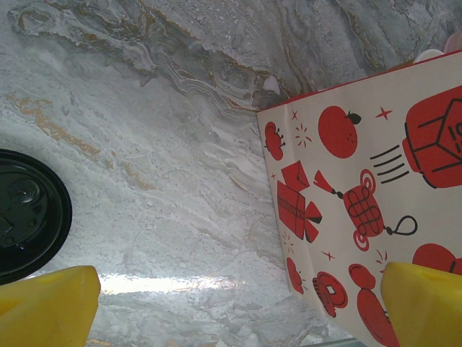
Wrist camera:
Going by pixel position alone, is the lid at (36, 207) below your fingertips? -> No.
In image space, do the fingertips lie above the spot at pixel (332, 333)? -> Yes.
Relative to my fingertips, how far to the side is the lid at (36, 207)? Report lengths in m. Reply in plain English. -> Approximately 0.149 m to the left.
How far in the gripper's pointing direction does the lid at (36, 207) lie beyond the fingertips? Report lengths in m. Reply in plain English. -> Something like 0.106 m.
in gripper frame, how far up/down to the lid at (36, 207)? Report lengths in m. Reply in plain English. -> Move 0.040 m down.
